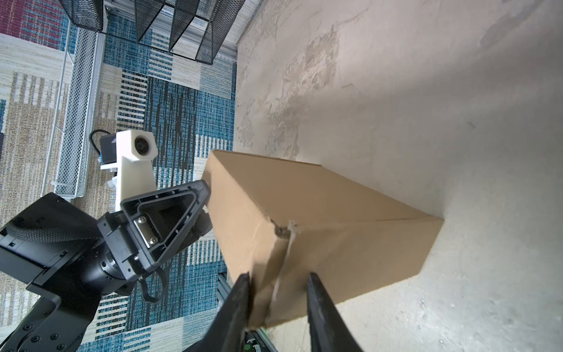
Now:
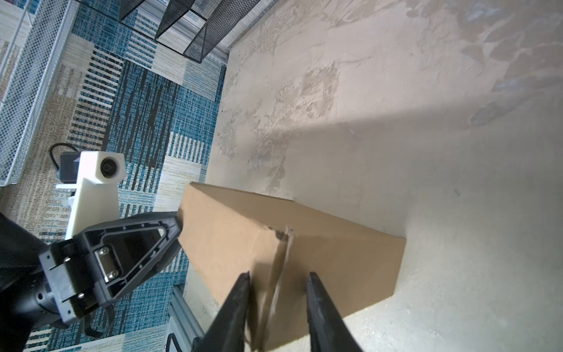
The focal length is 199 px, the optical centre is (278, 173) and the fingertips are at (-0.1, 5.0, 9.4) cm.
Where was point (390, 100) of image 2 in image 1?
[392, 47]
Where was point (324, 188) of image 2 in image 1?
[337, 154]
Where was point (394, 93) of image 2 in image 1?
[395, 39]
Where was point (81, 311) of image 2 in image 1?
[139, 270]
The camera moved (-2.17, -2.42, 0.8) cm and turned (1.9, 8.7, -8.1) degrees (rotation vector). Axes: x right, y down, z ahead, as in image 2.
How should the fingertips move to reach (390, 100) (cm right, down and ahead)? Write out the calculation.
Match in image 1: (392, 47)
Lens distortion: small
With the camera's turn undone = (392, 47) rotated by (-1.9, -8.7, 8.1) degrees = (367, 79)
Shift in x = 367 - 390 = -23 px
Pixels from centre = 367 - 278 = 89 px
Depth = (focal length × move right - pixels from centre × move ahead) / shift = (199 × (-2.17) - 89 × 0.8) / (-23) = (-431.83 - 71.2) / (-23) = -503.03 / (-23) = 21.9 cm
Right of the camera ≈ 12.4 cm
Down from the camera ≈ -7.6 cm
Offset = (right, down, depth) - fingertips = (12.4, -7.6, 21.9) - (-0.1, 5.0, 9.4) = (12.5, -12.6, 12.5) cm
Between the fingers? no
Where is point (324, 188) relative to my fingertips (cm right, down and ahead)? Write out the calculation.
Match in image 1: (337, 154)
Lens distortion: small, but non-square pixels can throw off triangulation
Estimated depth ≈ 26.0 cm
Right of the camera ≈ 6.1 cm
Down from the camera ≈ 1.8 cm
Offset = (right, down, depth) - fingertips = (6.1, 1.8, 26.0) - (-0.1, 5.0, 9.4) = (6.2, -3.2, 16.6) cm
Between the fingers? no
